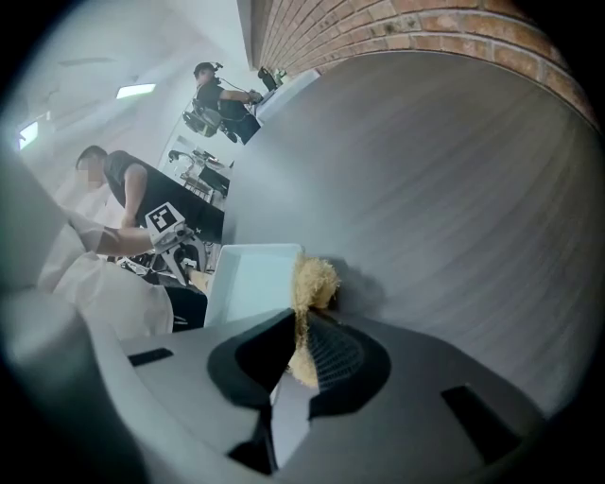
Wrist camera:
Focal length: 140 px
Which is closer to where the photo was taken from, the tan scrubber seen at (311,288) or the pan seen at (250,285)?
The tan scrubber is the nearer one.
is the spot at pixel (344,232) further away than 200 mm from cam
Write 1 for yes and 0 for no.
0
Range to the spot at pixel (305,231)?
Approximately 196 mm.
